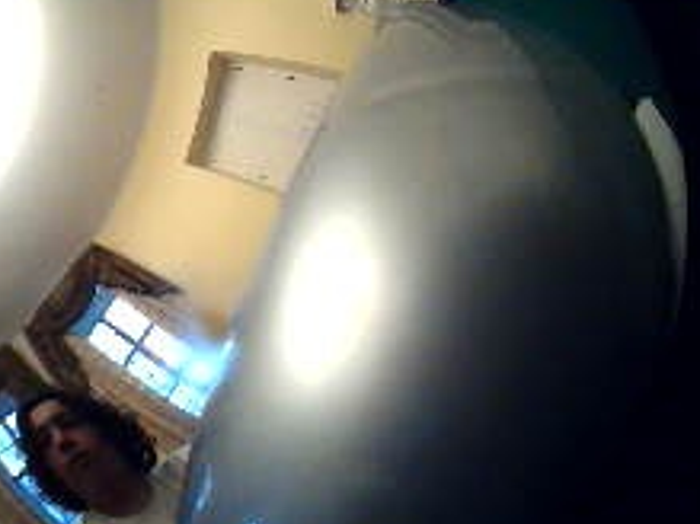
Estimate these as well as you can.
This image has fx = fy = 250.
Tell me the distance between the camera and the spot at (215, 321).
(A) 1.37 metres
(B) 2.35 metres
B
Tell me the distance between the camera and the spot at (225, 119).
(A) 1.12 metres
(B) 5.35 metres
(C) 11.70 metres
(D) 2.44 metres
D
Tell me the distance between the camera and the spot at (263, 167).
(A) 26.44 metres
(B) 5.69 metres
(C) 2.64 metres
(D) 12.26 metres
C
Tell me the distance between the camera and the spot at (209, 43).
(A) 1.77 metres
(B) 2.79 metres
A
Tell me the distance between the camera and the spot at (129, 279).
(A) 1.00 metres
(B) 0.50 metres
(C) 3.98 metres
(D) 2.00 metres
D
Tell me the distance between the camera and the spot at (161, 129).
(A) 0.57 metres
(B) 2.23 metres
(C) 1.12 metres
B
